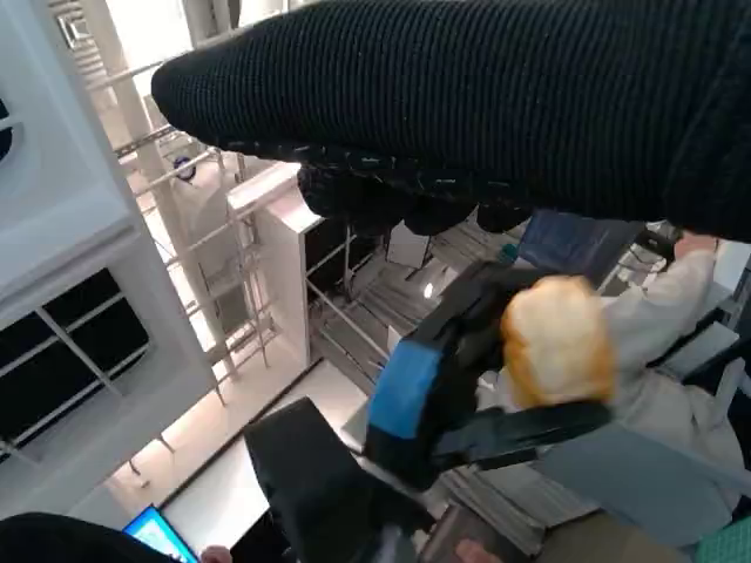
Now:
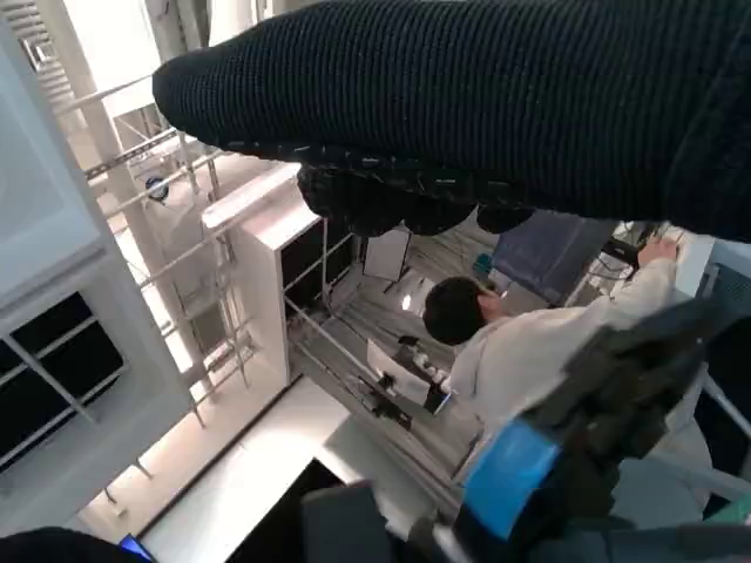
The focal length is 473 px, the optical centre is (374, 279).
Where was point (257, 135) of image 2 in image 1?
on the gripper
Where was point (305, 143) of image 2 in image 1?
on the gripper
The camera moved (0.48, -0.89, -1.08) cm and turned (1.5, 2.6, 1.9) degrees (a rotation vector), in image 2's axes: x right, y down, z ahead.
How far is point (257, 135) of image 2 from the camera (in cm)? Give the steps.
In image 1: it moves with the camera, so can't triangulate
Estimated depth ≈ 7.7 cm
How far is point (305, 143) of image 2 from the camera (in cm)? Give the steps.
In image 1: it moves with the camera, so can't triangulate
Estimated depth ≈ 7.5 cm
